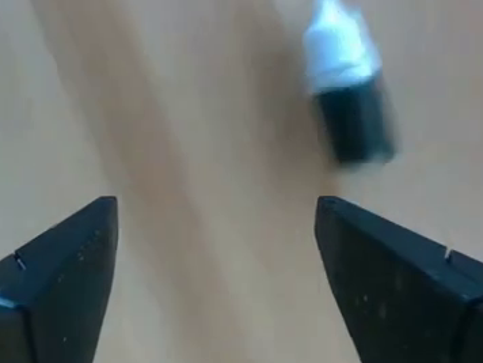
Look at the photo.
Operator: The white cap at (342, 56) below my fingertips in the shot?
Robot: no
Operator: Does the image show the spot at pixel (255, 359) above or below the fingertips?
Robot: below
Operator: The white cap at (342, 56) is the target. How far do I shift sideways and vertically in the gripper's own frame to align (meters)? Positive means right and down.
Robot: +0.031, -0.037
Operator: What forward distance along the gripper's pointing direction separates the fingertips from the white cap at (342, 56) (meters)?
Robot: 0.023
